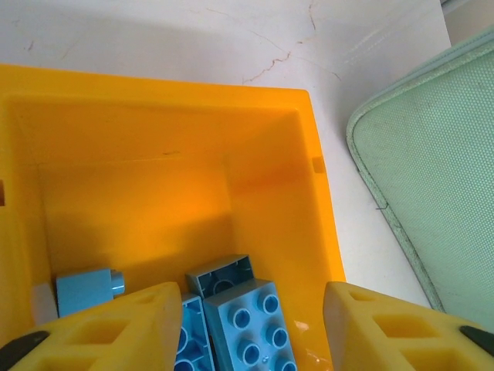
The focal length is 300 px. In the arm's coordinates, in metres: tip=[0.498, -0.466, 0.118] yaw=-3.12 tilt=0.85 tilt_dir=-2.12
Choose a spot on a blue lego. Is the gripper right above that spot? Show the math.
Blue lego: at (248, 325)
Going straight down, the gripper lands at: (170, 282)
Gap right in the image ≈ 0.023 m
Gap up in the image ≈ -0.017 m
Image right, in the arm's axes = (cos(yaw), sin(yaw)) = (cos(-3.12), sin(-3.12)) = (-1.000, -0.022)
Image up, in the arm's axes = (-sin(yaw), cos(yaw)) = (0.022, -1.000)
Move = gap right * image right + gap up * image up = 0.023 * (-1.000, -0.022) + (-0.017) * (0.022, -1.000) = (-0.023, 0.016) m
Target = tip + move = (0.498, -0.466) + (-0.023, 0.016) = (0.475, -0.450) m
Distance to move = sqrt((-0.023)^2 + 0.016^2) = 0.028 m
Lined up (within 0.02 m)? 0.028 >= 0.02, so no
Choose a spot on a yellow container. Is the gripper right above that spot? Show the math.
Yellow container: at (266, 166)
Going straight down, the gripper lands at: (170, 282)
Gap right in the image ≈ 0.033 m
Gap up in the image ≈ 0.057 m
Image right, in the arm's axes = (cos(yaw), sin(yaw)) = (cos(-3.12), sin(-3.12)) = (-1.000, -0.022)
Image up, in the arm's axes = (-sin(yaw), cos(yaw)) = (0.022, -1.000)
Move = gap right * image right + gap up * image up = 0.033 * (-1.000, -0.022) + 0.057 * (0.022, -1.000) = (-0.032, -0.058) m
Target = tip + move = (0.498, -0.466) + (-0.032, -0.058) = (0.466, -0.524) m
Distance to move = sqrt((-0.032)^2 + (-0.058)^2) = 0.066 m
Lined up (within 0.02 m)? 0.066 >= 0.02, so no
